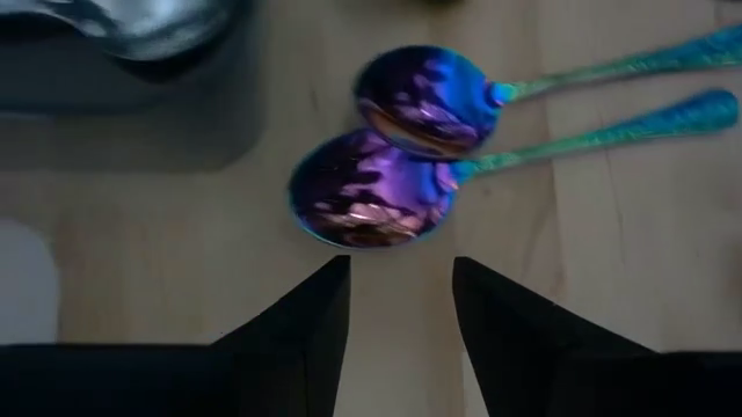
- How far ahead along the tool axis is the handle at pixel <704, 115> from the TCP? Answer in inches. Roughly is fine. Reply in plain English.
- Along where the gripper points, the separation between its tips and the handle at pixel <704, 115> is 3 inches.
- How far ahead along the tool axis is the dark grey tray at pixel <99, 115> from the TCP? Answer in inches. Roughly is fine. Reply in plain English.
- Along where the gripper points, the separation between its tips and the dark grey tray at pixel <99, 115> is 1 inch.
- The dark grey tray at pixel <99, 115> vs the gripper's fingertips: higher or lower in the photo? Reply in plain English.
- In the photo, the dark grey tray at pixel <99, 115> appears higher than the gripper's fingertips.
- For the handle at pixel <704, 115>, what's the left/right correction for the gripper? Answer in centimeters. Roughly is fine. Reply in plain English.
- Measured sideways from the fingers, the position of the handle at pixel <704, 115> is 14 centimeters to the right.
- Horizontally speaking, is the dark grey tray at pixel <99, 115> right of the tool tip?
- No.
